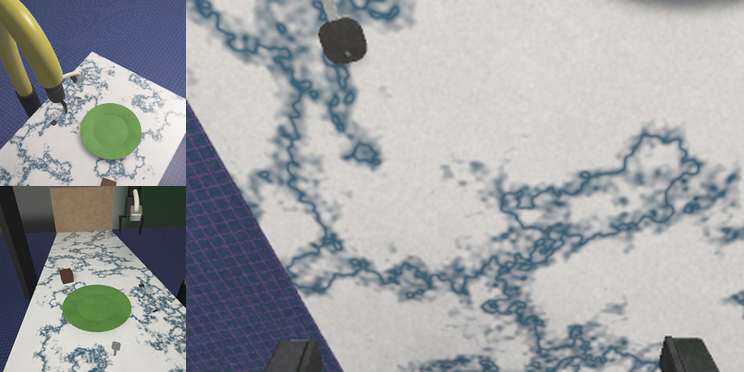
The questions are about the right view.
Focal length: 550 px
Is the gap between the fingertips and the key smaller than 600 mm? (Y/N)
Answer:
Y
